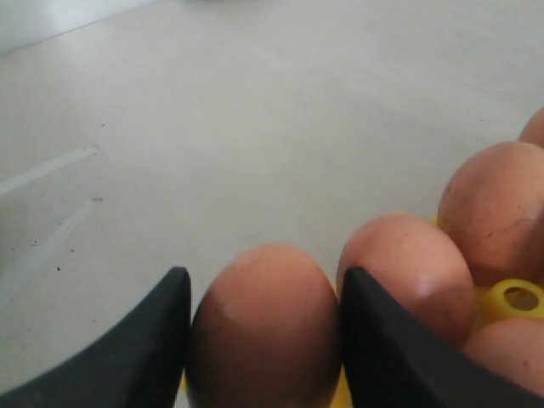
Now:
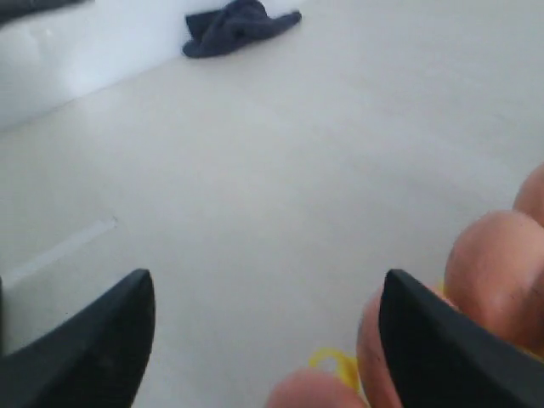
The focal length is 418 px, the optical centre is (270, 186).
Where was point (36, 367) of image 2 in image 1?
on the gripper
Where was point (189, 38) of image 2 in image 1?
out of view
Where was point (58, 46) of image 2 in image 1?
out of view
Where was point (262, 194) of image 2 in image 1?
[249, 132]
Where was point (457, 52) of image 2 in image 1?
out of view
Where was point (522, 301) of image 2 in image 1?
[529, 232]
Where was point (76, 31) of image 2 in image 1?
out of view
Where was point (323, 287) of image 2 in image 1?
[308, 226]
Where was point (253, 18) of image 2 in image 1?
out of view
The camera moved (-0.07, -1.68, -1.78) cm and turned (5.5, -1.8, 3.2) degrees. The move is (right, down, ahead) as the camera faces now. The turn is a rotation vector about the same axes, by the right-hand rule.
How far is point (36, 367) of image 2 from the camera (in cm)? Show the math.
In image 1: it moves with the camera, so can't triangulate
Depth by eye: about 6.9 cm
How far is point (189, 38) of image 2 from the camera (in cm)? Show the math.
In image 1: out of view, so can't triangulate
Depth by eye: about 76.0 cm
